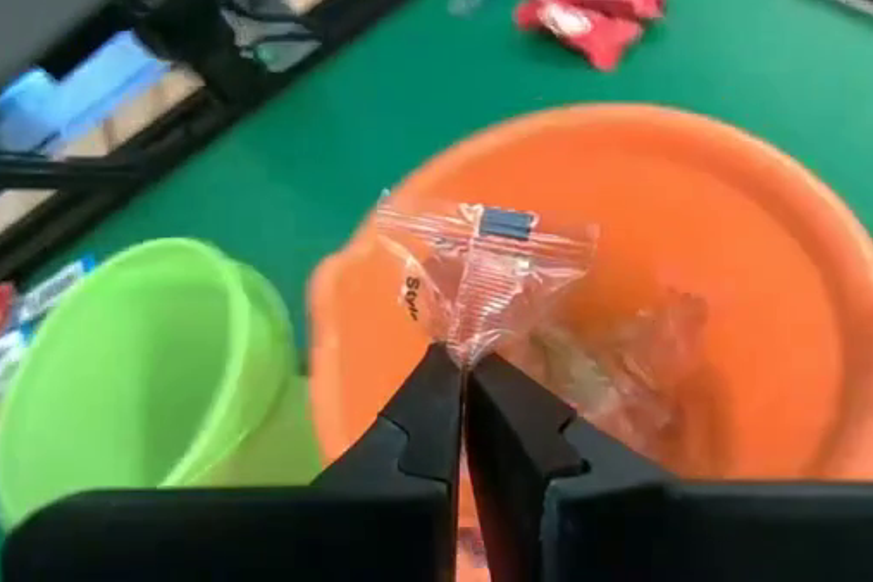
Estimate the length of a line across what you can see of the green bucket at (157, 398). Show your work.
Real span ≈ 15.1 cm
Edge pixels: (4, 396), (295, 351)
Span in the image = √((295 - 4)² + (396 - 351)²) = 294 px
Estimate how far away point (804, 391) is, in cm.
15.7
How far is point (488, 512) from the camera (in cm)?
8.5
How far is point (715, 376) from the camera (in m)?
0.206
